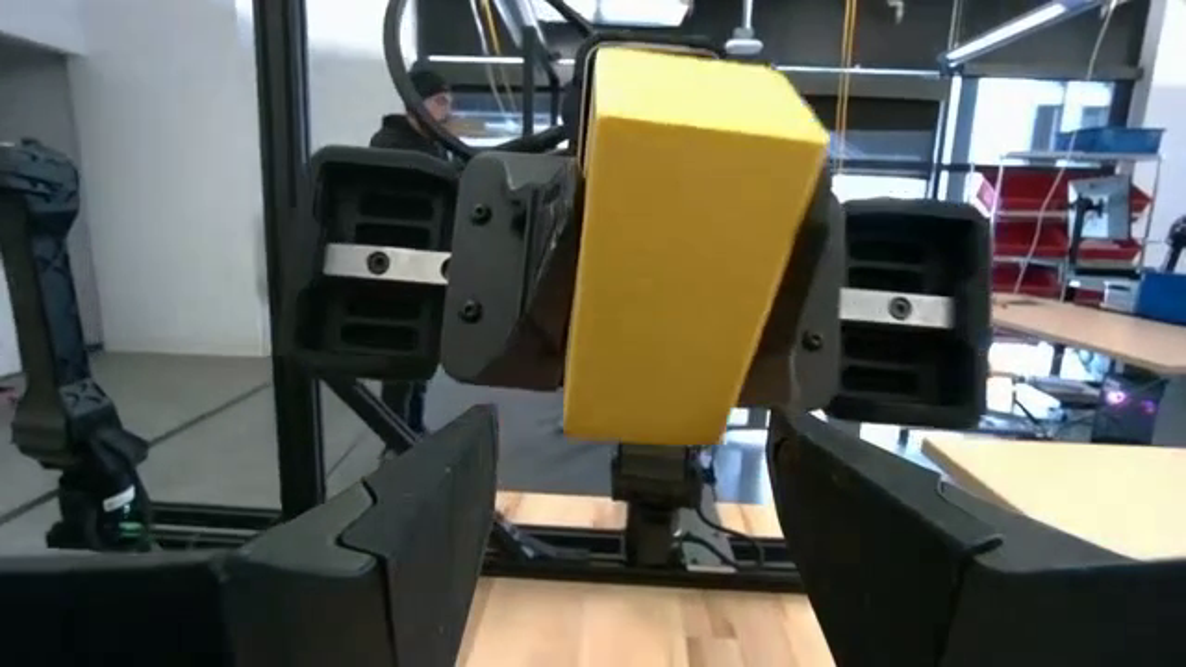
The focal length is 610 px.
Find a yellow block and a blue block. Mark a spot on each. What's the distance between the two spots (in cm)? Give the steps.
Yellow block: at (706, 147), depth ≈ 7.7 cm
Blue block: at (1155, 306), depth ≈ 248.0 cm
Gap in the image plane ≈ 232.3 cm
Depth gap = 248.0 − 7.7 = 240.3 cm
Straight-line distance = √(gap in the image plane² + depth gap²) = √(232.3² + 240.3²) = 334.2 cm
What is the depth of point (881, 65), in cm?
417.2
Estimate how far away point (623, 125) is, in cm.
7.6
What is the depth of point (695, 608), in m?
0.572
